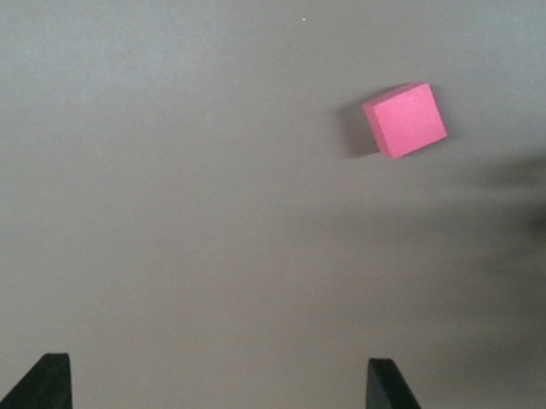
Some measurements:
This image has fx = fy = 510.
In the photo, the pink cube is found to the right of the gripper.
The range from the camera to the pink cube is 509 millimeters.
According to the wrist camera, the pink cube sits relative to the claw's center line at 110 millimeters up.
